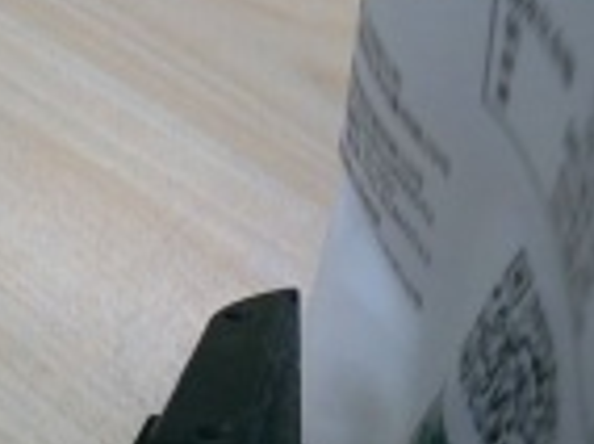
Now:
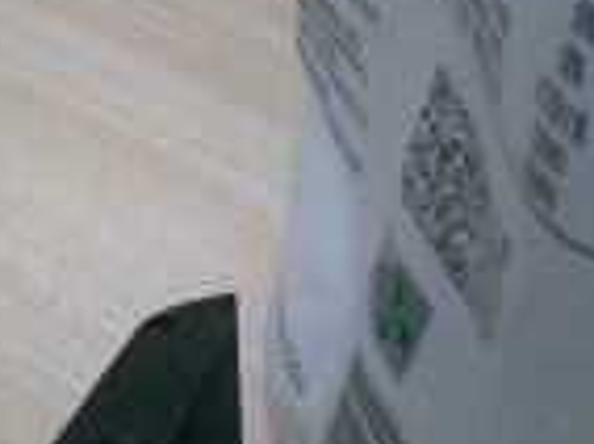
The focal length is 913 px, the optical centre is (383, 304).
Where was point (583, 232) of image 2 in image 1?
out of view
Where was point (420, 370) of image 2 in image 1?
out of view
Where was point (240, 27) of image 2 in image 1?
[265, 82]
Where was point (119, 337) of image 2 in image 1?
[112, 417]
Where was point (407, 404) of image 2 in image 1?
out of view
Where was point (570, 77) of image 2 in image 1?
out of view
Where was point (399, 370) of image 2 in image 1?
out of view
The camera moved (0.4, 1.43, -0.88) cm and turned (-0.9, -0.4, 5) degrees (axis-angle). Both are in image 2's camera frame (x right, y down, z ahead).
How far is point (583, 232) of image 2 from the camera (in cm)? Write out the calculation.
Same point in image 1: out of view, so can't triangulate
Depth by eye: about 5.9 cm
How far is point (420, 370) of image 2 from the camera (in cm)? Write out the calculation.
Same point in image 1: out of view, so can't triangulate
Depth by eye: about 9.0 cm
